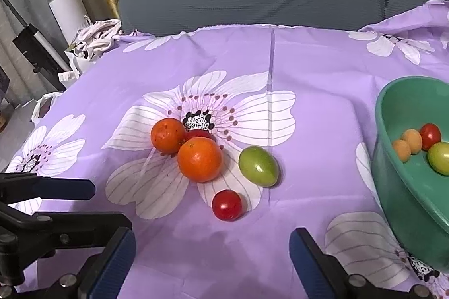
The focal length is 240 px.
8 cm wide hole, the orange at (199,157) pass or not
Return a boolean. true
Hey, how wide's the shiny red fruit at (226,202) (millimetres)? Something like 26 mm.
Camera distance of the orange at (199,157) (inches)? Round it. 9 in, roughly.
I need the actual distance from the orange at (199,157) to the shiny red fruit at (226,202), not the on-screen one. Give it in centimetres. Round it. Roughly 5 cm in a straight line.
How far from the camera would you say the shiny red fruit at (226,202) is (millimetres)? I'd say 204 mm.
